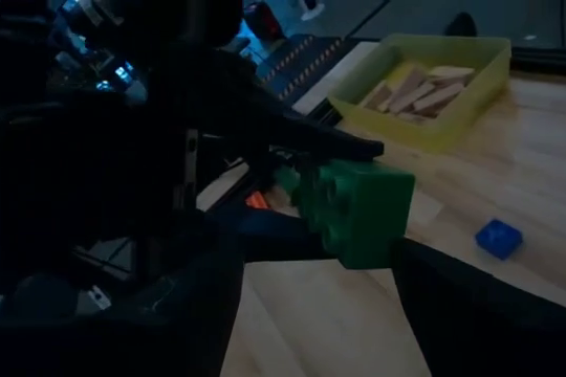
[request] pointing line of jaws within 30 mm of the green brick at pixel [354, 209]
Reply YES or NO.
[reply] YES
